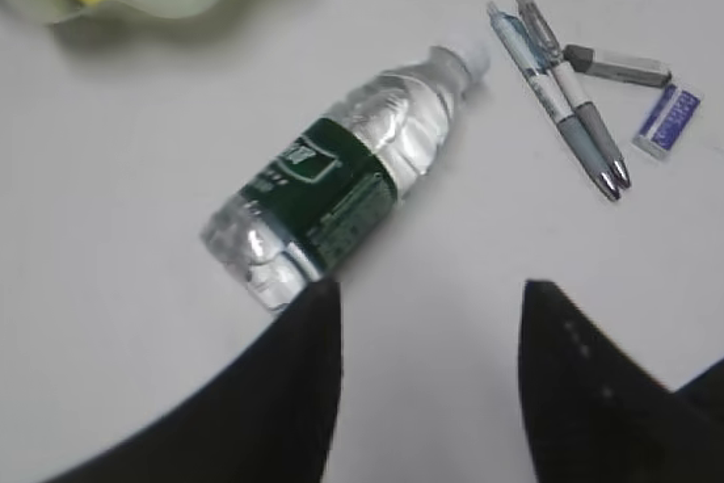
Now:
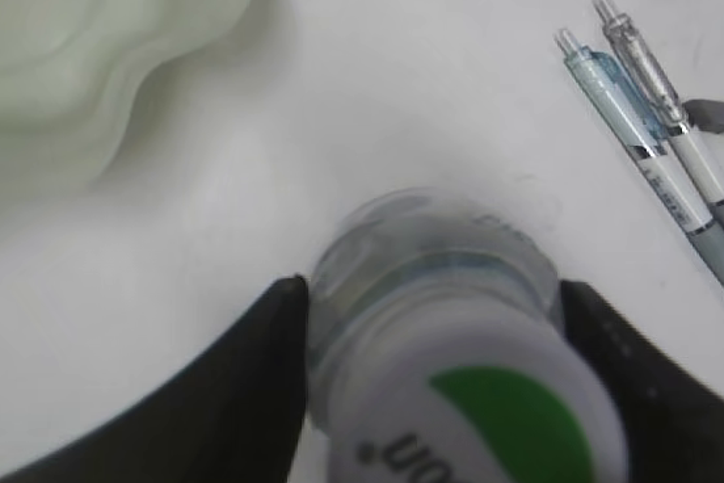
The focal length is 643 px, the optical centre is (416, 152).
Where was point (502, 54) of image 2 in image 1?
[451, 12]
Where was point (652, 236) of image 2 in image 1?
[534, 123]
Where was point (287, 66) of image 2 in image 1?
[319, 2]
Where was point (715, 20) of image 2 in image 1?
[590, 10]
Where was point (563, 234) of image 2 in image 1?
[475, 113]
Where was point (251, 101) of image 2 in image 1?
[293, 17]
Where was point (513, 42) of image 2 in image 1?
[459, 6]
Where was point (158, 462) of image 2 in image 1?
on the gripper
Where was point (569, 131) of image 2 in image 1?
[487, 58]
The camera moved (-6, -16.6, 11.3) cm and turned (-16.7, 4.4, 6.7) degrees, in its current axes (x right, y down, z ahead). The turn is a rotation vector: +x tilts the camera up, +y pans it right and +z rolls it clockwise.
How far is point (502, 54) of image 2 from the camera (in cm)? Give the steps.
In image 1: (451, 12)
Lens distortion: small
Without the rotation = (451, 12) rotated by (16.7, -4.4, -6.7) degrees = (372, -204)
Disparity in y = -204 − 54 = -258 px
Pixels from centre = -204 − 152 = -356 px
Depth = (focal length × move down − pixels from centre × move ahead) ÷ disparity = (643 × (-16.6) − (-356) × 11.3) ÷ (-258) = (-10673.8 − (-4022.8)) ÷ (-258) = -6651 ÷ (-258) = 25.8 cm
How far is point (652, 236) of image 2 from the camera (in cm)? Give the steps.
In image 1: (534, 123)
Lens distortion: small
Without the rotation = (534, 123) rotated by (16.7, -4.4, -6.7) degrees = (473, -83)
Disparity in y = -83 − 236 = -319 px
Pixels from centre = -83 − 152 = -235 px
Depth = (focal length × move down − pixels from centre × move ahead) ÷ disparity = (643 × (-16.6) − (-235) × 11.3) ÷ (-319) = (-10673.8 − (-2655.5)) ÷ (-319) = -8018.3 ÷ (-319) = 25.1 cm
